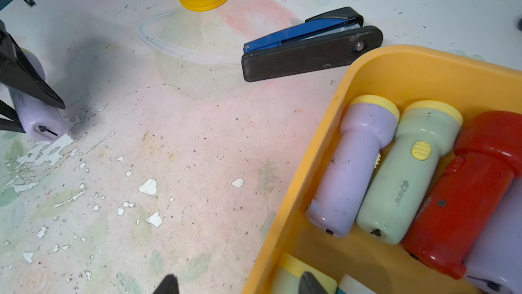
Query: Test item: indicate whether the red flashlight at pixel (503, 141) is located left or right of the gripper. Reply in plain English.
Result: The red flashlight at pixel (503, 141) is positioned to the gripper's right.
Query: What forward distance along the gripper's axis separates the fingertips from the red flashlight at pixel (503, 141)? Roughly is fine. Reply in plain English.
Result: Moving straight along its axis, the tool tip reaches the level of the red flashlight at pixel (503, 141) after 0.10 m.
